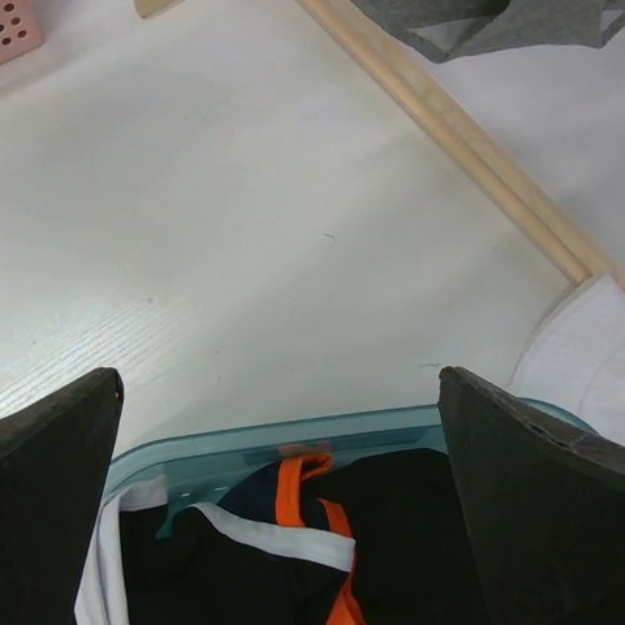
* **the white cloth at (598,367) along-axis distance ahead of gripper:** 6.4 inches
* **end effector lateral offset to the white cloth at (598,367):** 9.8 inches to the right
